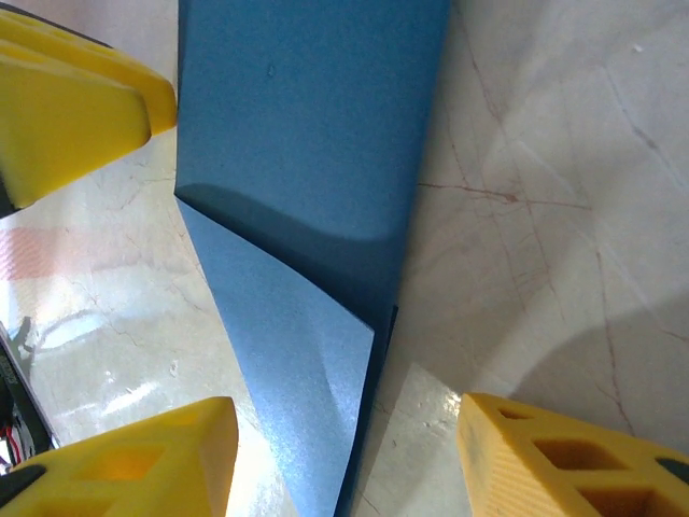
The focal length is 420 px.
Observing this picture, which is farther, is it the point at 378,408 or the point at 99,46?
the point at 99,46

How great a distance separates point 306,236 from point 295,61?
0.05 meters

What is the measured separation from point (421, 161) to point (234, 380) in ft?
0.35

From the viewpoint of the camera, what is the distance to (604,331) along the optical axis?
77 mm

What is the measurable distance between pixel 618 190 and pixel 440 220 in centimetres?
3.4

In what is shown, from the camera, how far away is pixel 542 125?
80 millimetres

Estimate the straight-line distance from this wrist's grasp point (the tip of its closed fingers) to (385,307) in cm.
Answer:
2.8

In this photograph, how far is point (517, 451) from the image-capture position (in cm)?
6.5

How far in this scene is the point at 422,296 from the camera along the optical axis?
0.332 ft

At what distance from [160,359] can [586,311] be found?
17.7 cm

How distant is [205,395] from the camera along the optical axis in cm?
17.2

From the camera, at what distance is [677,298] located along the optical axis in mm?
70

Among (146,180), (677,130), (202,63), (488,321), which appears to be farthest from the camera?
(146,180)

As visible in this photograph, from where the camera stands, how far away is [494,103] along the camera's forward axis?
8.5 cm

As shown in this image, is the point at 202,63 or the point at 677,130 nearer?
the point at 677,130

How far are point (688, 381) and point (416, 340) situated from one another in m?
0.05

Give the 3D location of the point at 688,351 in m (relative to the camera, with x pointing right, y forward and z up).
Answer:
(0.058, 0.069, -0.015)

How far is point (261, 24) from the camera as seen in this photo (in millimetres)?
121

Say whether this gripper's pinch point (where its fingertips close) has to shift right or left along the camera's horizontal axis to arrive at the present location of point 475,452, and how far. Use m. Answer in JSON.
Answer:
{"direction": "right", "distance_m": 0.025}

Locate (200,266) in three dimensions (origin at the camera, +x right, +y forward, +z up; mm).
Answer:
(-54, 164, -3)

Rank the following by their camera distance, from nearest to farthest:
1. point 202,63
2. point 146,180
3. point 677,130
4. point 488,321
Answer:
point 677,130 < point 488,321 < point 202,63 < point 146,180

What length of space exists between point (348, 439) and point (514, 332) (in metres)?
0.06

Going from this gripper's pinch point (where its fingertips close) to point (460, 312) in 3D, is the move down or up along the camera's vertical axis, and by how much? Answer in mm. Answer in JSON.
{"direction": "up", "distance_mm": 23}

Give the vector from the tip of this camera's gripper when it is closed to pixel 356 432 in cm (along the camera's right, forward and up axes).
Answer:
(0.3, 2.3, -1.2)

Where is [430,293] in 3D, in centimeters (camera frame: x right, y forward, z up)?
(2.1, 10.0, -0.8)

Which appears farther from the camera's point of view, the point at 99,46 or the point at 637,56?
the point at 99,46

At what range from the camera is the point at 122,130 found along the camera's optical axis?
11.4cm
